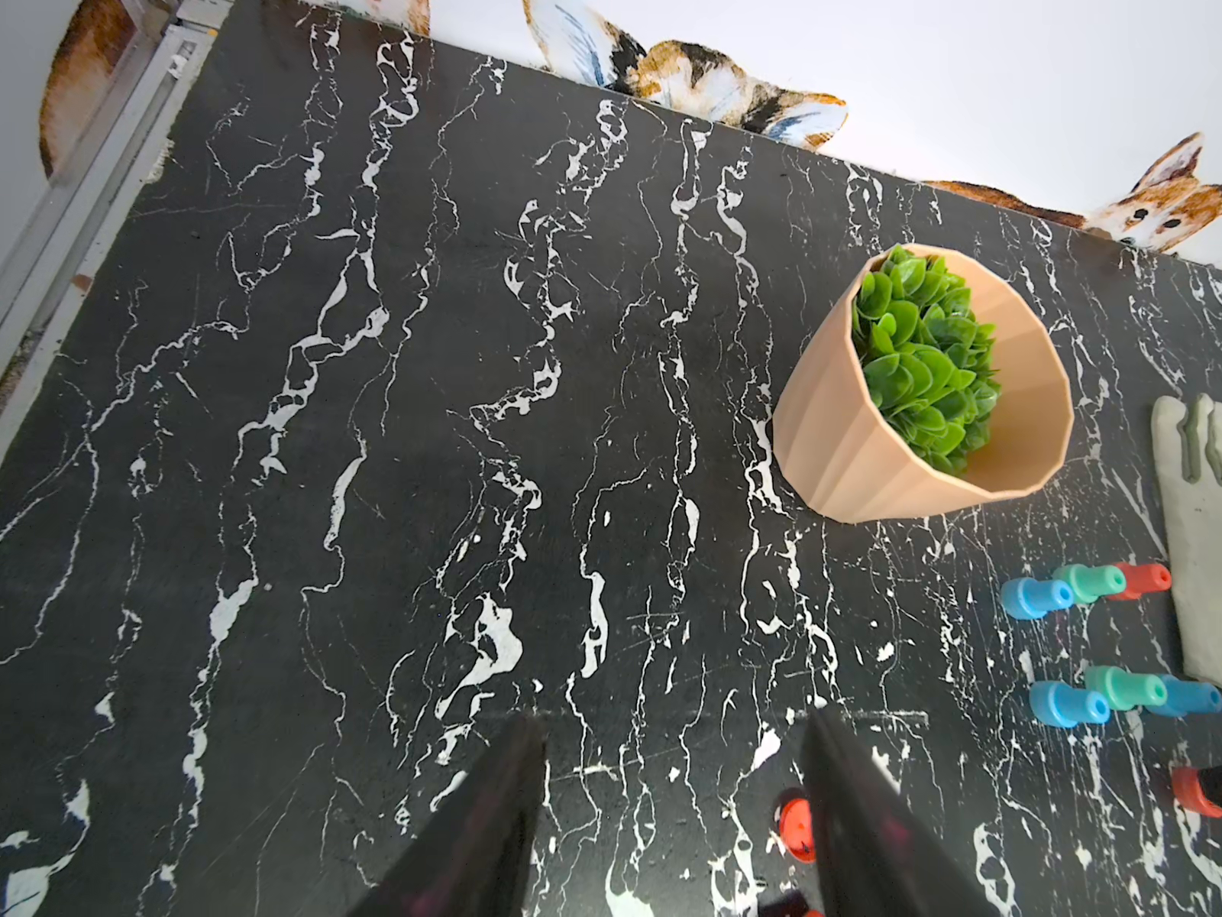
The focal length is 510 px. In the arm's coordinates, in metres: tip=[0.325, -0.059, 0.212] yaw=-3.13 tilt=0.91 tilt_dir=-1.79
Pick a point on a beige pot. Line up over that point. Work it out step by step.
Beige pot: pixel (850, 466)
Going straight down, the gripper lands at: (572, 701)
Offset right in the image ≈ 0.126 m
Offset up in the image ≈ 0.107 m
Image right, in the arm's axes = (cos(yaw), sin(yaw)) = (cos(-3.13), sin(-3.13)) = (-1.000, -0.012)
Image up, in the arm's axes = (-sin(yaw), cos(yaw)) = (0.012, -1.000)
Move = offset right × image right + offset up × image up = 0.126 × (-1.000, -0.012) + 0.107 × (0.012, -1.000) = (-0.125, -0.109) m
Target = tip + move = (0.325, -0.059) + (-0.125, -0.109) = (0.200, -0.168) m
Distance to move = √((-0.125)² + (-0.109)²) = 0.166 m
Lined up before moving (within 0.02 m)? 0.166 ≥ 0.02, so no
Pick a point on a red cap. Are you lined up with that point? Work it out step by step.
Red cap: pixel (1146, 578)
Going straight down, the gripper lands at: (572, 701)
Offset right in the image ≈ 0.392 m
Offset up in the image ≈ 0.072 m
Image right, in the arm's axes = (cos(yaw), sin(yaw)) = (cos(-3.13), sin(-3.13)) = (-1.000, -0.012)
Image up, in the arm's axes = (-sin(yaw), cos(yaw)) = (0.012, -1.000)
Move = offset right × image right + offset up × image up = 0.392 × (-1.000, -0.012) + 0.072 × (0.012, -1.000) = (-0.391, -0.077) m
Target = tip + move = (0.325, -0.059) + (-0.391, -0.077) = (-0.066, -0.136) m
Distance to move = √((-0.391)² + (-0.077)²) = 0.399 m
Lined up (within 0.02 m)? 0.399 ≥ 0.02, so no
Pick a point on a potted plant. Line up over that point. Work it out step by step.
Potted plant: pixel (921, 422)
Going straight down, the gripper lands at: (572, 701)
Offset right in the image ≈ 0.147 m
Offset up in the image ≈ 0.119 m
Image right, in the arm's axes = (cos(yaw), sin(yaw)) = (cos(-3.13), sin(-3.13)) = (-1.000, -0.012)
Image up, in the arm's axes = (-sin(yaw), cos(yaw)) = (0.012, -1.000)
Move = offset right × image right + offset up × image up = 0.147 × (-1.000, -0.012) + 0.119 × (0.012, -1.000) = (-0.146, -0.121) m
Target = tip + move = (0.325, -0.059) + (-0.146, -0.121) = (0.179, -0.180) m
Distance to move = √((-0.146)² + (-0.121)²) = 0.190 m
Lined up before moving (within 0.02 m)? 0.190 ≥ 0.02, so no
